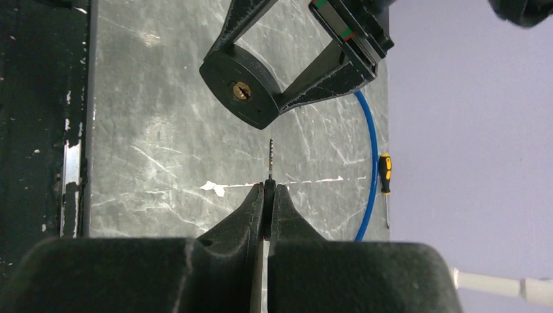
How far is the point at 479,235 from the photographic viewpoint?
2.099 ft

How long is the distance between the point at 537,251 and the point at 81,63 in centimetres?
82.0

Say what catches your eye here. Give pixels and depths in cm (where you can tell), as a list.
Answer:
- black steel padlock [244, 94]: 18.2 cm
- thin silver key [270, 160]

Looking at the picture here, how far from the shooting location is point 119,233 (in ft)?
0.777

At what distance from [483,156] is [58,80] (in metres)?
0.765

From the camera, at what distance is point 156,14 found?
0.269 metres

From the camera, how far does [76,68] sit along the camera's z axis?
0.707ft

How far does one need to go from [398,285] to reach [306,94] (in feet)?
0.570

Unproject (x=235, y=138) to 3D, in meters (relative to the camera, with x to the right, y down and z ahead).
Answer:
(-0.056, -0.020, 0.341)

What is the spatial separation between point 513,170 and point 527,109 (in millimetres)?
133

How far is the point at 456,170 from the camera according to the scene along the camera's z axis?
2.209ft

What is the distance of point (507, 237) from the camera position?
61.0 cm

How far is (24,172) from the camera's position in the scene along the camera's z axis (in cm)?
19.1

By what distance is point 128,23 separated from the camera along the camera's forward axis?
0.248 m

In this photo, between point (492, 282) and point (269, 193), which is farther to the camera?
point (492, 282)

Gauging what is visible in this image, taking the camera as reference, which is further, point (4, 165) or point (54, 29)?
point (54, 29)

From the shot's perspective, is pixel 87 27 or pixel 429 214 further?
pixel 429 214

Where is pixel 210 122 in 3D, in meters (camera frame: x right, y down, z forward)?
(-0.078, -0.036, 0.314)
